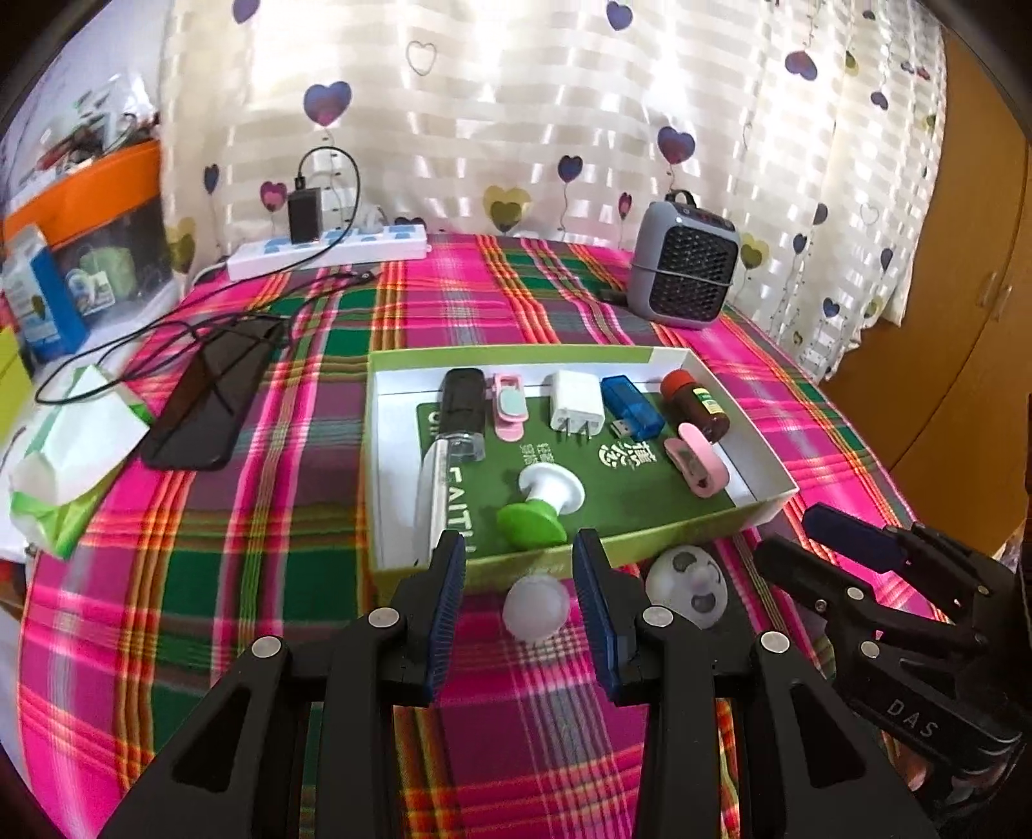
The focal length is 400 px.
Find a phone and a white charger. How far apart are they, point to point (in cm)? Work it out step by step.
Phone: pixel (195, 432), depth ≈ 19.3 cm
White charger: pixel (578, 409), depth ≈ 23.7 cm
Gap in the image plane ≈ 24.3 cm
Depth gap = 23.7 - 19.3 = 4.4 cm
Distance = sqrt(gap in the image plane^2 + depth gap^2) = sqrt(24.3^2 + 4.4^2) = 24.7 cm
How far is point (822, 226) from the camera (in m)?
0.594
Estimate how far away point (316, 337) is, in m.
0.286
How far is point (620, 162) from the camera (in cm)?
47.4
